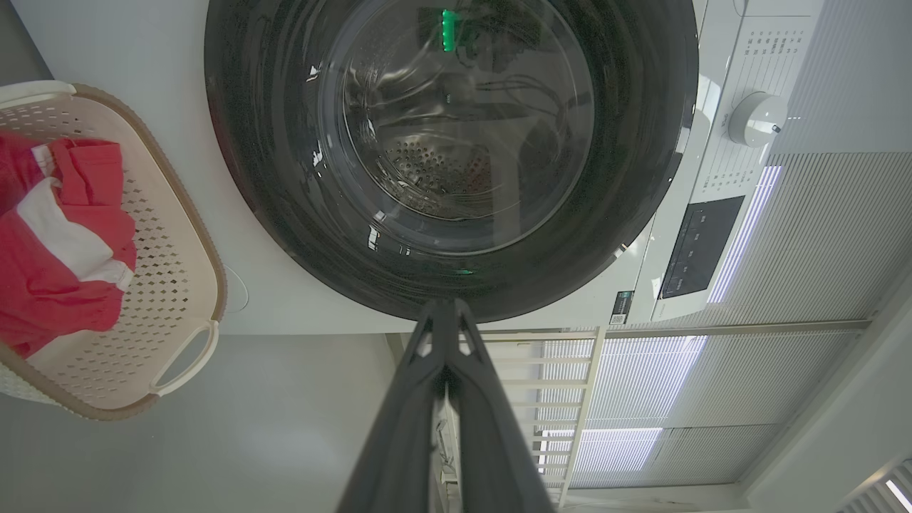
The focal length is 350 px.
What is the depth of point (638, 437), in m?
1.828
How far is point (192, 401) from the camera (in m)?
0.526
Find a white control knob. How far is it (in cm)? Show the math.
Location: (758, 116)
Opposite edges: (749, 146), (766, 93)
Size in the image = √((766 - 749)² + (146 - 93)²) = 56 px
Actual size ≈ 5.3 cm
Depth = focal length · actual size / size in the image = 350 · 5.3 / 56 = 33.1 cm
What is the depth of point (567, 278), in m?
0.412
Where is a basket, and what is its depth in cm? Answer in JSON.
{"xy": [93, 375], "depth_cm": 32.7}
